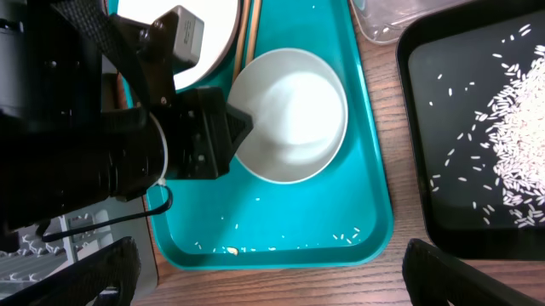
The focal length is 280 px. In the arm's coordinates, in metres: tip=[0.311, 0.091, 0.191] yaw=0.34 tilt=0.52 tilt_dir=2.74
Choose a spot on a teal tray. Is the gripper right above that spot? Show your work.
Teal tray: at (239, 212)
Going straight down, the gripper lands at: (348, 172)
Error right in the picture ≈ -0.124 m
Error up in the picture ≈ -0.057 m
Picture right, in the arm's axes = (cos(yaw), sin(yaw)) = (cos(0.34), sin(0.34)) = (0.943, 0.333)
Picture up, in the arm's axes = (-sin(yaw), cos(yaw)) = (-0.333, 0.943)
Move = error right × picture right + error up × picture up = -0.124 × (0.943, 0.333) + (-0.057) × (-0.333, 0.943) = (-0.098, -0.095) m
Target = tip + move = (0.311, 0.091) + (-0.098, -0.095) = (0.213, -0.004) m
Length of the move = √((-0.098)² + (-0.095)²) = 0.136 m
Lined up (within 0.02 m)? 0.136 ≥ 0.02, so no
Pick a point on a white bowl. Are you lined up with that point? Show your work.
White bowl: at (286, 90)
Going straight down, the gripper lands at: (348, 172)
Error right in the picture ≈ -0.063 m
Error up in the picture ≈ 0.082 m
Picture right, in the arm's axes = (cos(yaw), sin(yaw)) = (cos(0.34), sin(0.34)) = (0.943, 0.333)
Picture up, in the arm's axes = (-sin(yaw), cos(yaw)) = (-0.333, 0.943)
Move = error right × picture right + error up × picture up = -0.063 × (0.943, 0.333) + 0.082 × (-0.333, 0.943) = (-0.087, 0.056) m
Target = tip + move = (0.311, 0.091) + (-0.087, 0.056) = (0.224, 0.147) m
Length of the move = √((-0.087)² + 0.056²) = 0.103 m
Lined up (within 0.02 m)? 0.103 ≥ 0.02, so no
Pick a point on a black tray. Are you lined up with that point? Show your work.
Black tray: at (438, 51)
Going straight down, the gripper lands at: (348, 172)
Error right in the picture ≈ 0.072 m
Error up in the picture ≈ 0.110 m
Picture right, in the arm's axes = (cos(yaw), sin(yaw)) = (cos(0.34), sin(0.34)) = (0.943, 0.333)
Picture up, in the arm's axes = (-sin(yaw), cos(yaw)) = (-0.333, 0.943)
Move = error right × picture right + error up × picture up = 0.072 × (0.943, 0.333) + 0.110 × (-0.333, 0.943) = (0.031, 0.128) m
Target = tip + move = (0.311, 0.091) + (0.031, 0.128) = (0.342, 0.219) m
Length of the move = √(0.031² + 0.128²) = 0.132 m
Lined up (within 0.02 m)? 0.132 ≥ 0.02, so no
